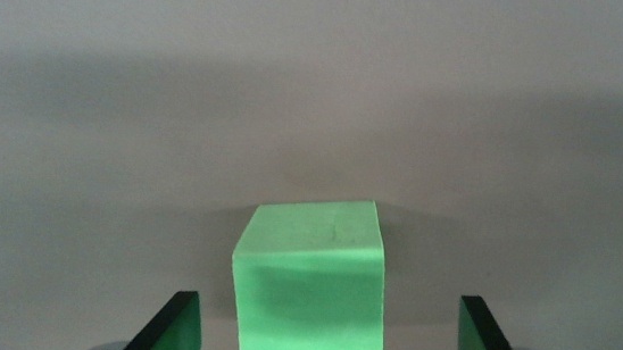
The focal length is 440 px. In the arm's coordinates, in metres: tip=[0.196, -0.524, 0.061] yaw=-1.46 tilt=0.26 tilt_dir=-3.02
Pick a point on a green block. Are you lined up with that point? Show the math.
Green block: at (310, 310)
Spot straight below the gripper: (331, 310)
Gap right in the image: about -0.008 m
Gap up in the image: about 0.000 m
Image right, in the arm's axes = (cos(yaw), sin(yaw)) = (cos(-1.46), sin(-1.46)) = (0.111, -0.994)
Image up, in the arm's axes = (-sin(yaw), cos(yaw)) = (0.994, 0.111)
Move = gap right * image right + gap up * image up = -0.008 * (0.111, -0.994) + 0.000 * (0.994, 0.111) = (-0.001, 0.008) m
Goal = tip + move = (0.196, -0.524) + (-0.001, 0.008) = (0.195, -0.516) m
Length of the move = sqrt((-0.001)^2 + 0.008^2) = 0.008 m
Lined up (within 0.02 m)? 0.008 < 0.02, so yes
